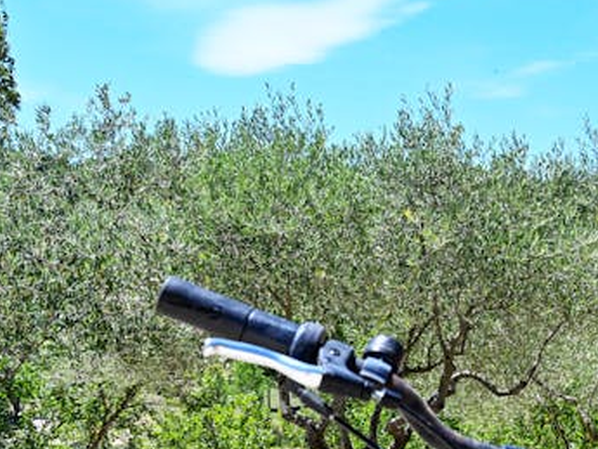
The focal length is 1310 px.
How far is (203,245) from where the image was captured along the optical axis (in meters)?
15.8

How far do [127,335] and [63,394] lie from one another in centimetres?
431

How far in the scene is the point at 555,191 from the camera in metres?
18.3

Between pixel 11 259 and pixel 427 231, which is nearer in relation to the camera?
pixel 11 259

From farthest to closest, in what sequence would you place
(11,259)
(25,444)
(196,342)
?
(25,444) > (196,342) > (11,259)

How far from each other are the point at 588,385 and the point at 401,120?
4846 mm

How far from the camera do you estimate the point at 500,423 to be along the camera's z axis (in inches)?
751

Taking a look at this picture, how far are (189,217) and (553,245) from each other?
4.36m

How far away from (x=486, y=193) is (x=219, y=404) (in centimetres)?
568

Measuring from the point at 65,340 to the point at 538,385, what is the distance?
7.19 meters

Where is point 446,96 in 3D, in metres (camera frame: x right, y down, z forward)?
(1.84, -1.60, 16.45)

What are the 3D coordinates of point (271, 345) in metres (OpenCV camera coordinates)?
(-0.04, 0.17, 1.86)

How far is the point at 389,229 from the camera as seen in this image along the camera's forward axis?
15260 millimetres

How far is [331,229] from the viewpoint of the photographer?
15650mm

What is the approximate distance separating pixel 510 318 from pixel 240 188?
3.60 m

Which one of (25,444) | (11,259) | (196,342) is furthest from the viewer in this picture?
(25,444)

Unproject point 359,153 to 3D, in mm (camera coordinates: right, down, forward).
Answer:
(805, -941, 17461)

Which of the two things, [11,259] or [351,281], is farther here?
[351,281]

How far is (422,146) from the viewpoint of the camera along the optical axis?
16.1 meters

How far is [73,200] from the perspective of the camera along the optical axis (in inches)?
642

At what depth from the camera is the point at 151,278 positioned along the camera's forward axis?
14124mm

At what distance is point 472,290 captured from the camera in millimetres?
15143

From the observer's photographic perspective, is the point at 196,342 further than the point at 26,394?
No
